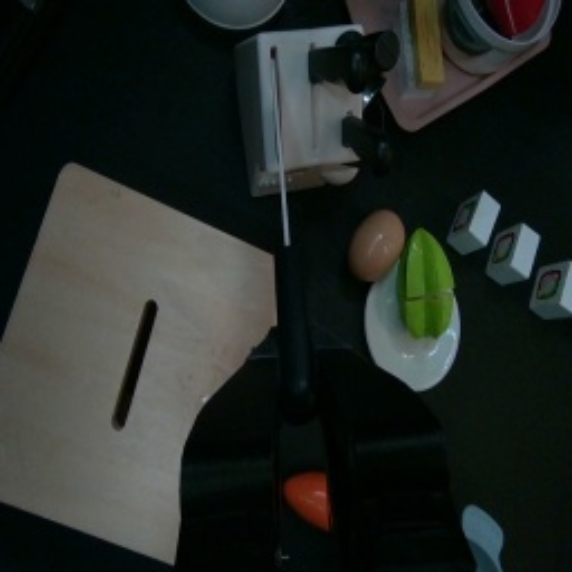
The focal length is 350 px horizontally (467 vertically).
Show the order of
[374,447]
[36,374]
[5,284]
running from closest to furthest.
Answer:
[374,447] → [36,374] → [5,284]

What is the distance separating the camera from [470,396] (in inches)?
13.91

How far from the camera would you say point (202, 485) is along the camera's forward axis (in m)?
0.069

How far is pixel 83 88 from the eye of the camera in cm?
33.0

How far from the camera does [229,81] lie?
350mm

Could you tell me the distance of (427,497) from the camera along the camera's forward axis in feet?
0.234

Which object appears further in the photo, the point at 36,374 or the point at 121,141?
the point at 121,141

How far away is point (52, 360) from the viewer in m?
0.203

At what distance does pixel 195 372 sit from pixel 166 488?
0.053 meters

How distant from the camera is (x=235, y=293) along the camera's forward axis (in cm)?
22.3

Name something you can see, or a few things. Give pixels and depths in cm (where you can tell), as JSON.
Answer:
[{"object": "holder", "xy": [258, 117]}, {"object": "egg", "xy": [378, 242], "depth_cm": 31.4}]

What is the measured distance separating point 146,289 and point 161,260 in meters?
0.016

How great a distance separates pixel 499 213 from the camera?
377 millimetres

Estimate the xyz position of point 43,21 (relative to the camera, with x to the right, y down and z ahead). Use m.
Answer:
(-0.224, -0.185, 0.319)

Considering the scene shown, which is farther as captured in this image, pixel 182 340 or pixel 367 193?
pixel 367 193

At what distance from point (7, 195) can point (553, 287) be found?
0.525 metres

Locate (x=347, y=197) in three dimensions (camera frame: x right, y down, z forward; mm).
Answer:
(61, -69, 355)

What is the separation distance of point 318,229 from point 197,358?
6.92 inches
